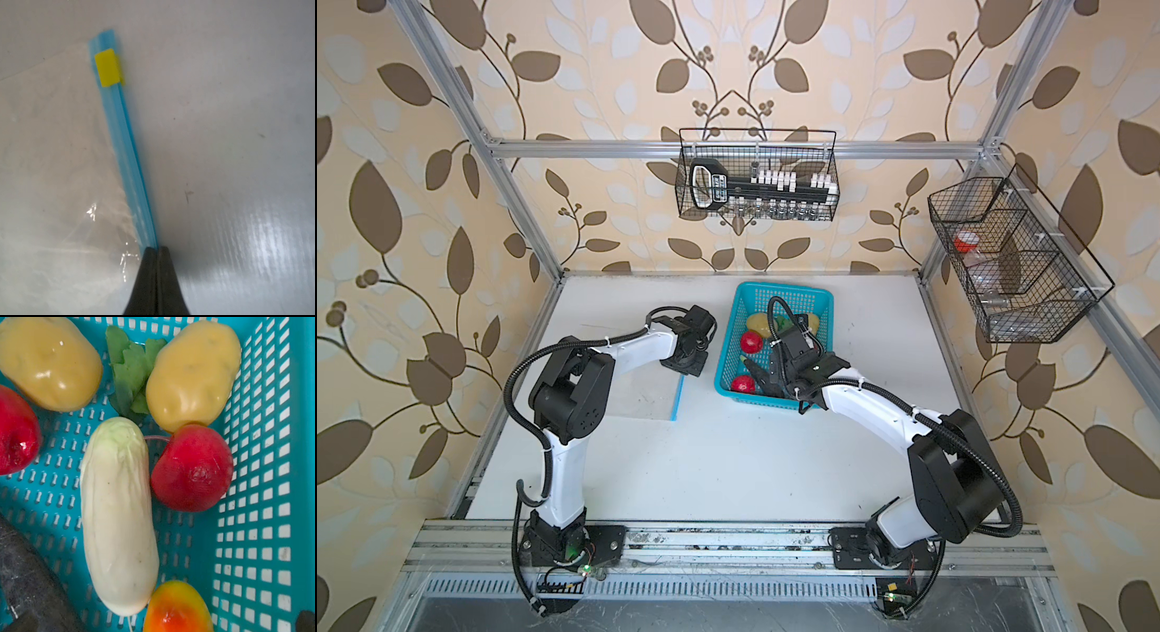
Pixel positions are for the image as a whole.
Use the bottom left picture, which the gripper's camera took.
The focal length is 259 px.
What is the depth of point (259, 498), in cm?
15.9
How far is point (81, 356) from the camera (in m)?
0.195
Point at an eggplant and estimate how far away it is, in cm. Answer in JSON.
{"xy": [28, 574], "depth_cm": 16.8}
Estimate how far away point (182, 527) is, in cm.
21.5
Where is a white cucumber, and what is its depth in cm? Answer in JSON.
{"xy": [118, 515], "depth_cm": 16.3}
